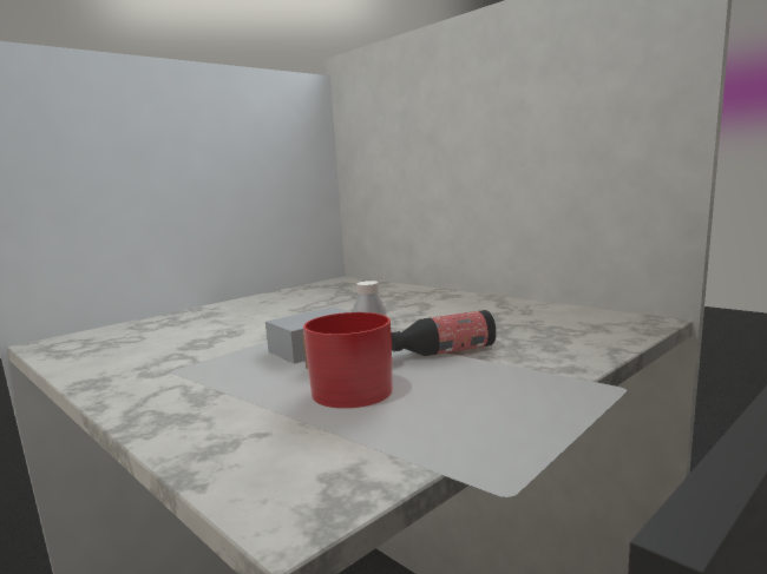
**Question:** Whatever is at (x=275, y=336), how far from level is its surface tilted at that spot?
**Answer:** ~90 degrees.

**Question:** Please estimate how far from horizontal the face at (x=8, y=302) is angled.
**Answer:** ~90 degrees.

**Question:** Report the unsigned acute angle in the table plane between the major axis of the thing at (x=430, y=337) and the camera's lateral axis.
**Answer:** ~18 degrees.

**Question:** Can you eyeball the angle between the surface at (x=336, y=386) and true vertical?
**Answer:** ~2 degrees.

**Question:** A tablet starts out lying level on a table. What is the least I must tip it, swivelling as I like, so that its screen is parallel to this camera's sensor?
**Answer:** ~79 degrees.

